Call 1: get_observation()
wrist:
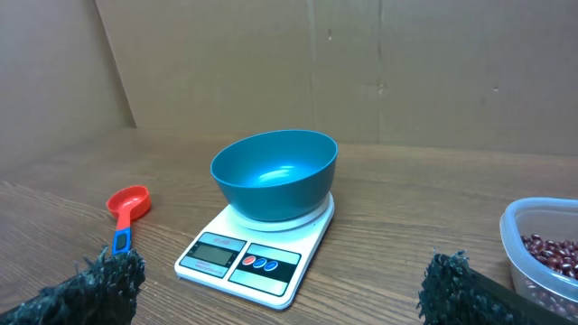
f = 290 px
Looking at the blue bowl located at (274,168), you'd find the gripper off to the right in this shot.
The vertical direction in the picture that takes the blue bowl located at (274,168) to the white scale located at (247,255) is down.
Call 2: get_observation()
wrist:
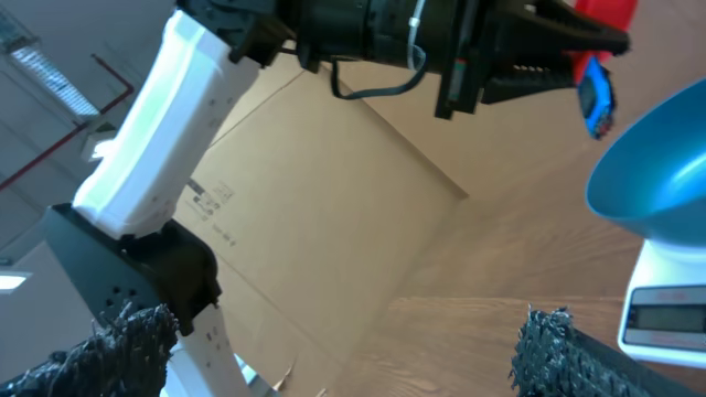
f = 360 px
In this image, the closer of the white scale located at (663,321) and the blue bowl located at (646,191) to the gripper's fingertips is the white scale.
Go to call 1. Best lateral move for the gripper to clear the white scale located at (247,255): right.
